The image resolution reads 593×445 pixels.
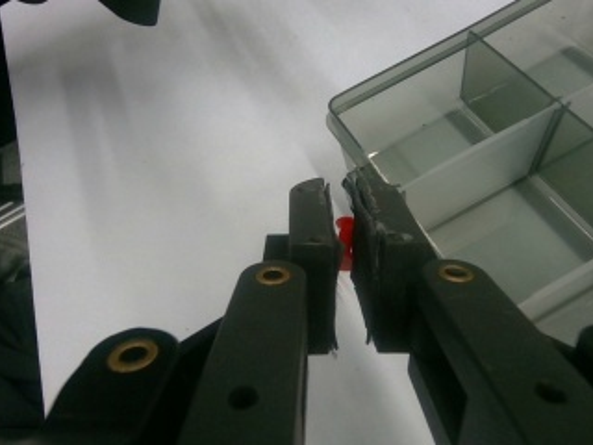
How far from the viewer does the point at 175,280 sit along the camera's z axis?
183 millimetres

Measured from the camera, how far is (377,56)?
216 millimetres

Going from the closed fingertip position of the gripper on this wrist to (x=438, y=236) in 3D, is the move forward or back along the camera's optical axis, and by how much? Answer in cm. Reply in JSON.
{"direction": "forward", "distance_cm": 4.8}

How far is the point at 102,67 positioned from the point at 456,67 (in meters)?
0.232

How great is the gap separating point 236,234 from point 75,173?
115 millimetres

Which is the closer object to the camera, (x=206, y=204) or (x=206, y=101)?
(x=206, y=204)

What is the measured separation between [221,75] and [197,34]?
4.9 cm

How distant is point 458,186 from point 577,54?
108mm

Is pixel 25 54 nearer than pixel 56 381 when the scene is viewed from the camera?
No

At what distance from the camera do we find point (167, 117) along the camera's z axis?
9.30 inches

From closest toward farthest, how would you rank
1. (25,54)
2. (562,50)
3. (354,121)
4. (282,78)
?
1. (354,121)
2. (562,50)
3. (282,78)
4. (25,54)

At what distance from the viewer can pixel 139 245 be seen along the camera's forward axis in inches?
7.77

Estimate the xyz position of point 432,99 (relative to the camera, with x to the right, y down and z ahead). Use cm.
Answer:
(6.0, -5.4, 17.4)

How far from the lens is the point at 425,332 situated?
0.073 meters

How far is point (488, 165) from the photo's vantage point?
0.140 metres

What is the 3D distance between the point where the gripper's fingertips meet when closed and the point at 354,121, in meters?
0.070

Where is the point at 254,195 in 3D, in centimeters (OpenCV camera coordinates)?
(-2.0, -1.3, 19.3)

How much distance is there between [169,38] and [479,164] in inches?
9.00

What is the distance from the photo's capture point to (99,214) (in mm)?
214

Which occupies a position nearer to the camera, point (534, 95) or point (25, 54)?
point (534, 95)

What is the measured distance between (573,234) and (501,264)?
0.096 feet

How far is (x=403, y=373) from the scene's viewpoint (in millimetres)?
141

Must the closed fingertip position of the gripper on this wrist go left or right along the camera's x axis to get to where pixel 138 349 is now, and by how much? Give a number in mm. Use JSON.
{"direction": "left", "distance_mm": 36}

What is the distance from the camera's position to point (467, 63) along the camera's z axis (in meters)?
0.164

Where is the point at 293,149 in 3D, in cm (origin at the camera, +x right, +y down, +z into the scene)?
(-0.1, -3.6, 20.1)

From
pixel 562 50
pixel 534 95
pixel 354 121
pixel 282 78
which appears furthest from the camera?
pixel 282 78

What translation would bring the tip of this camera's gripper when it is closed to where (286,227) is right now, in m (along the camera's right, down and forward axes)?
(-0.017, -0.004, 0.069)
